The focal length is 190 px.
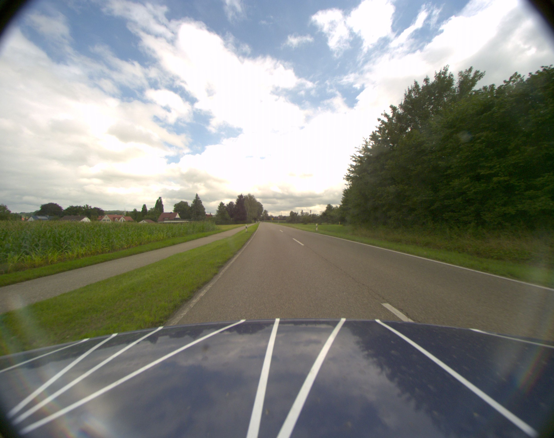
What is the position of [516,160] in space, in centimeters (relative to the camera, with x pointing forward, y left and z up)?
(723, -885, 224)

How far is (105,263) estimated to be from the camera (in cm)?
876

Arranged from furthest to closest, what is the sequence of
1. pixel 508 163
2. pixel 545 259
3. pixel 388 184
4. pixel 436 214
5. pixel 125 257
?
1. pixel 388 184
2. pixel 436 214
3. pixel 125 257
4. pixel 508 163
5. pixel 545 259

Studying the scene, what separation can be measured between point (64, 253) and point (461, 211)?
69.8 feet

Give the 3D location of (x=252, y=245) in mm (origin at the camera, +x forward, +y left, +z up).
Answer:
(12453, 1649, -1571)

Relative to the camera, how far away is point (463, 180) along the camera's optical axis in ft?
31.4

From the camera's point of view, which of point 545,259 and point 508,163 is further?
point 508,163

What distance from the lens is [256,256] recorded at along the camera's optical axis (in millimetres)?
9001

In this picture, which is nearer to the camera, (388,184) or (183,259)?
(183,259)

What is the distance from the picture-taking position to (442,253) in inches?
326

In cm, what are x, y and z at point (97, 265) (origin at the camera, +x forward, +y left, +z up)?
(839, 779, -189)

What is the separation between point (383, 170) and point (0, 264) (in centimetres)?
2150

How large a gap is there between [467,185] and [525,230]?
2661mm

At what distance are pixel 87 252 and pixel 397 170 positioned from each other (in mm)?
17631

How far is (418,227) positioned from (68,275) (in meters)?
18.4

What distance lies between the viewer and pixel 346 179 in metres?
24.7

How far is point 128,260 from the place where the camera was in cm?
960

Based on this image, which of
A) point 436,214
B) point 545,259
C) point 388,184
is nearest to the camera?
point 545,259

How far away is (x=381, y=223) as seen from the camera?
1837cm

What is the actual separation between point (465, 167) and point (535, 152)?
2.26 m

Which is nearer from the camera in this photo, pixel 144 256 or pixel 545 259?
pixel 545 259

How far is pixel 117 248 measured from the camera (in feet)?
36.7

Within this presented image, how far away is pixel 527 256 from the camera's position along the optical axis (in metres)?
5.92
